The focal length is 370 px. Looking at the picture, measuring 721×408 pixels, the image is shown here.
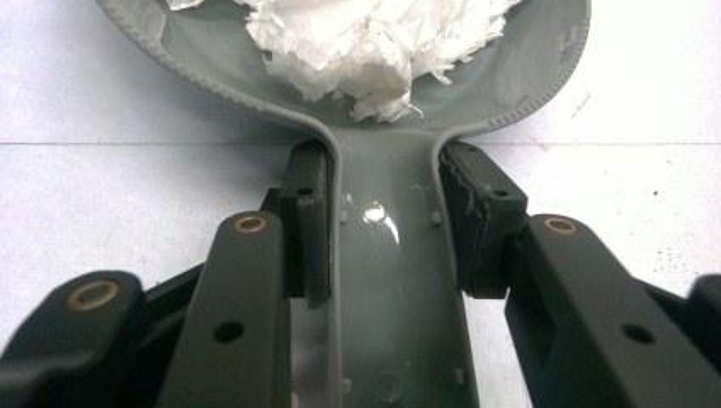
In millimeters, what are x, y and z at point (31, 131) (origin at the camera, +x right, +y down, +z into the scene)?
(-92, -20, 103)

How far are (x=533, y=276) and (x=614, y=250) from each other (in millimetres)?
90

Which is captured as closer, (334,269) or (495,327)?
(334,269)

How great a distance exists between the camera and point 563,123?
150 millimetres

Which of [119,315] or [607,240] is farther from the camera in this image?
[607,240]

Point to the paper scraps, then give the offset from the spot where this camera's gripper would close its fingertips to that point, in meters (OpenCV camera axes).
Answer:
(374, 43), offset (-0.001, -0.039, -0.007)

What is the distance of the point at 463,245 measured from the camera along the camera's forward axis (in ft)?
0.267

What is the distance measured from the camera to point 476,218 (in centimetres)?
7.8

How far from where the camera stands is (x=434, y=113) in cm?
11.3

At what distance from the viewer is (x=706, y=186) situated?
0.511ft

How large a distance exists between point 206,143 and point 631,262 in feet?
0.507

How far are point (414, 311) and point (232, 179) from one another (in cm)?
6.8

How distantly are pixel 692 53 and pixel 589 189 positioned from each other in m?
0.110

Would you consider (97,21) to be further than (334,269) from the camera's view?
Yes

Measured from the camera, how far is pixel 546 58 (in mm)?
117

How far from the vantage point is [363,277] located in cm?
8.0

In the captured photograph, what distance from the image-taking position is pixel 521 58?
0.122 m

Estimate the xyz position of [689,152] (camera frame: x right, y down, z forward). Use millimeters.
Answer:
(144, -23, 160)
